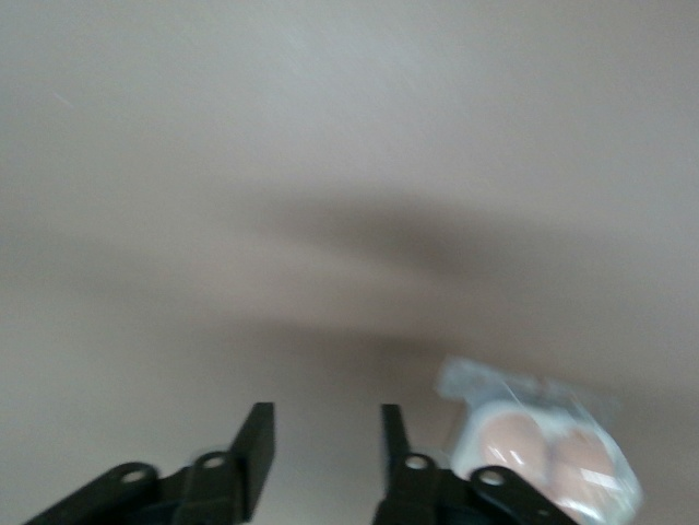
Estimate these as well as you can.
Operator: From where this photo was taken, how far away is the tan egg at column 513, row 443? (in cm)
Robot: 27.6
Operator: In image terms, is the tan egg at column 513, row 443 left of the end effector? Write 1 for yes and 0 for no.
Robot: 0
